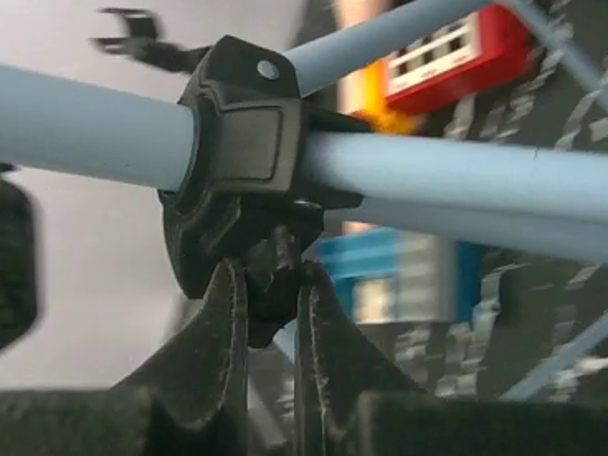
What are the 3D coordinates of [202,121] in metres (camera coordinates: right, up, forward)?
(-0.021, 0.022, 0.132)

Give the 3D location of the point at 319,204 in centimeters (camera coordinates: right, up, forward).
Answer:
(0.3, 0.5, 13.4)

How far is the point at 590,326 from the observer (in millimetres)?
349

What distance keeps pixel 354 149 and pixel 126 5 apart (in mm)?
593

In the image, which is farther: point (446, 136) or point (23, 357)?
point (23, 357)

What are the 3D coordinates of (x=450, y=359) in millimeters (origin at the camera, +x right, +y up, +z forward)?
(96, -86, 432)

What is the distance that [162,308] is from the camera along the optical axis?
2.719ft

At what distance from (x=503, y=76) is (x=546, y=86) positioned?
0.031m

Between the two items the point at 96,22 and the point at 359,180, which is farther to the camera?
the point at 96,22

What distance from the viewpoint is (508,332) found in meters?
0.395

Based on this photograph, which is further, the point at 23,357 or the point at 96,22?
the point at 23,357

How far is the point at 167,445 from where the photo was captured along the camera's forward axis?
3.6 centimetres

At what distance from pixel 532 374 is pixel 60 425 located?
0.376 metres

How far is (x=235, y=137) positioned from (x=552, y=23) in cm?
32.4

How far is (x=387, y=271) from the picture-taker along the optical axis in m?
0.436

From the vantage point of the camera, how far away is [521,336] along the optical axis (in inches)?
15.21

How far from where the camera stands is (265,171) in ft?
0.416

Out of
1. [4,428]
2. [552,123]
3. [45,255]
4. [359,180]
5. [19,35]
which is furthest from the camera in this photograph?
[45,255]

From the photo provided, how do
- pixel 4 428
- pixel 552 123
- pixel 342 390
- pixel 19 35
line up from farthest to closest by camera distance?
pixel 19 35 → pixel 552 123 → pixel 342 390 → pixel 4 428

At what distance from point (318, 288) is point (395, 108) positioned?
1.153 feet

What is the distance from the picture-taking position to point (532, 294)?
383mm

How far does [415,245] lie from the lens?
412 mm

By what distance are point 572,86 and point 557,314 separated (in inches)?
5.16
